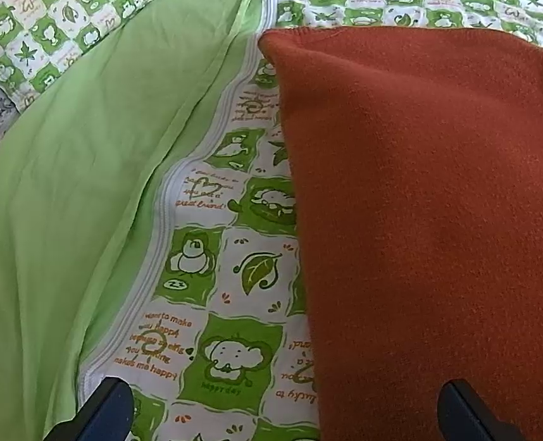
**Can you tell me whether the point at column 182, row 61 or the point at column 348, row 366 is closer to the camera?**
the point at column 348, row 366

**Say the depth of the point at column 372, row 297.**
15.2 cm

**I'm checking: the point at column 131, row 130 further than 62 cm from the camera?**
nope

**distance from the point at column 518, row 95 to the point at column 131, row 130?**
28.6 cm

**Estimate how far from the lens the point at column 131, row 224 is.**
22.3 cm

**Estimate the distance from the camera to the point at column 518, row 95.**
20.8 cm

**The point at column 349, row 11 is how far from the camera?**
35.3 cm

